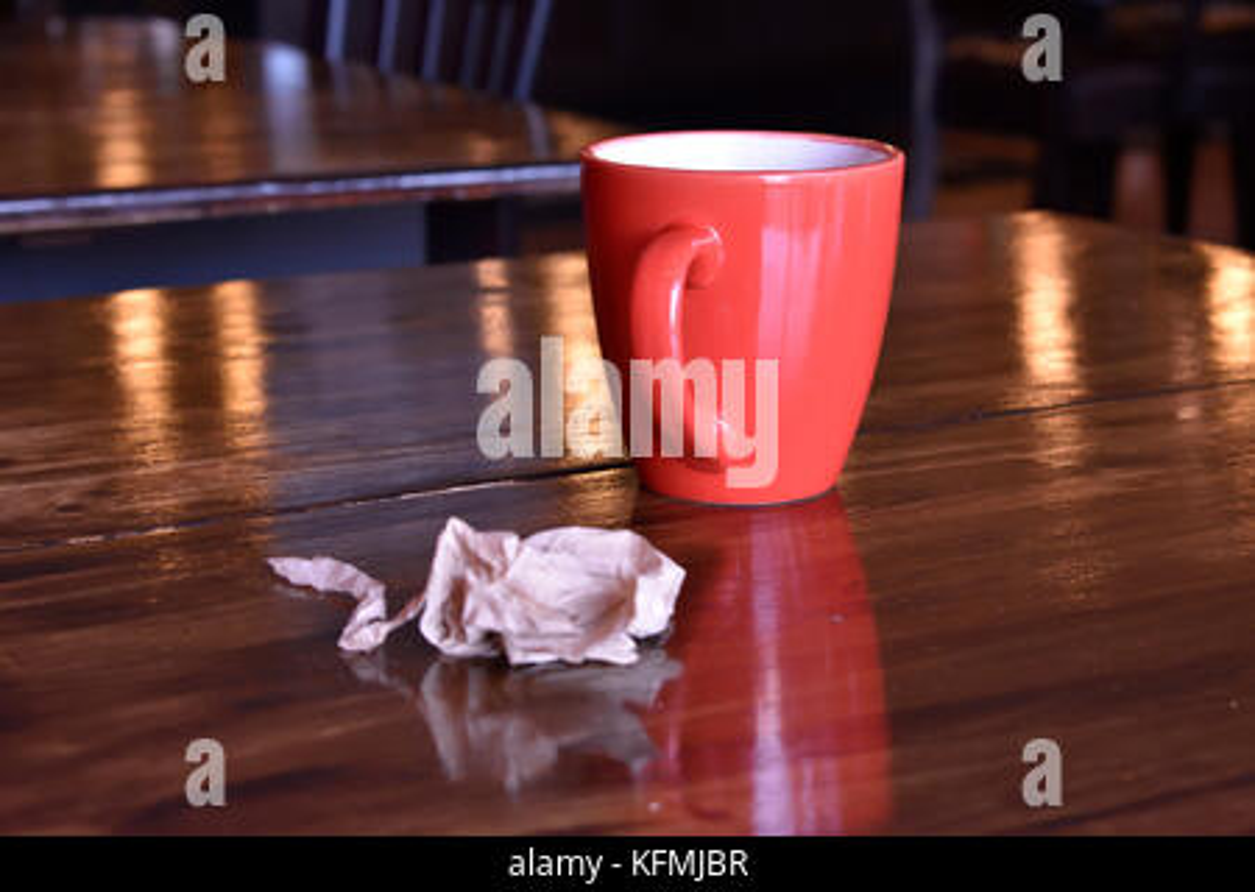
In reality, the red coffee mug at (743, 302) is 8 cm wide.
When the mug rim at (751, 171) is compared to the mug handle at (665, 319), the one with the greater longest dimension is the mug rim.
The distance from the camera to the crumpled paper napkin at (517, 595) is 67 cm.
